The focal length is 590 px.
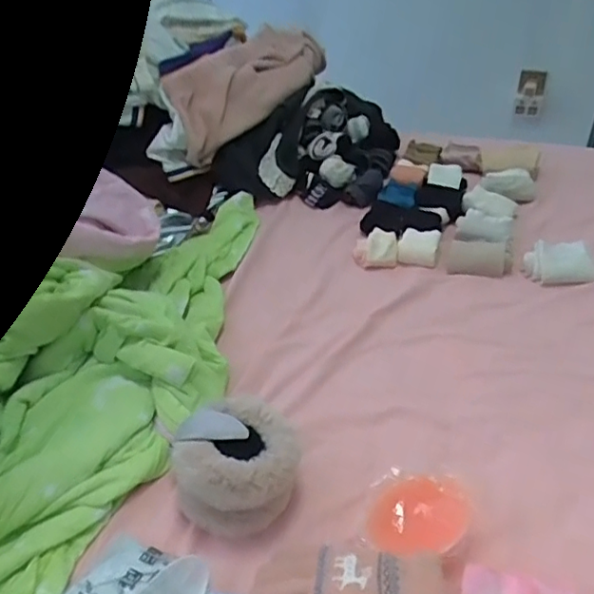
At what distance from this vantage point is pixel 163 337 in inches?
32.88

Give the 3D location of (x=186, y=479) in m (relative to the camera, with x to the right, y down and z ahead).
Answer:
(-0.120, 0.198, 0.640)

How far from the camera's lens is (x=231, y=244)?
114.2 centimetres

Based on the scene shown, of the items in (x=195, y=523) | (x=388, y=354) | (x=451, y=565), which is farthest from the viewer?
(x=388, y=354)

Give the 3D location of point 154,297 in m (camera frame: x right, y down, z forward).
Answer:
(-0.217, 0.000, 0.893)

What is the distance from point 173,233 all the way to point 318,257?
0.301 m

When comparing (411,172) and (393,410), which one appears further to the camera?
(411,172)

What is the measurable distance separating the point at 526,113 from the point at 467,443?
1.786 metres

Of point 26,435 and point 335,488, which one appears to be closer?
point 335,488

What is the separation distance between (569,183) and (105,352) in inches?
36.04

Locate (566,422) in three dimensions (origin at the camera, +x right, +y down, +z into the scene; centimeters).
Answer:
(35.9, 16.7, 78.1)

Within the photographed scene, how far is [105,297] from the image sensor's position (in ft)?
2.883

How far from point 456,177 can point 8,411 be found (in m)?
0.932

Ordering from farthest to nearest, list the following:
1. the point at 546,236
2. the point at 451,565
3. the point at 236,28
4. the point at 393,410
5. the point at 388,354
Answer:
1. the point at 236,28
2. the point at 546,236
3. the point at 388,354
4. the point at 393,410
5. the point at 451,565

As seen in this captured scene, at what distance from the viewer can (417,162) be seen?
4.104 feet

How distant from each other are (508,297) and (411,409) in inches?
11.34

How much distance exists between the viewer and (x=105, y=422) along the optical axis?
2.570 feet

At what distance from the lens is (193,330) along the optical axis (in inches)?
35.36

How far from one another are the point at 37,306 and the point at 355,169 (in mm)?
662

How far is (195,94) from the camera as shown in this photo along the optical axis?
1.160 metres

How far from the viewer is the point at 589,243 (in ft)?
3.412

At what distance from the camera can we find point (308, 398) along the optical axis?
32.03 inches

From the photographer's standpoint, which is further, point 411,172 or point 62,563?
point 411,172
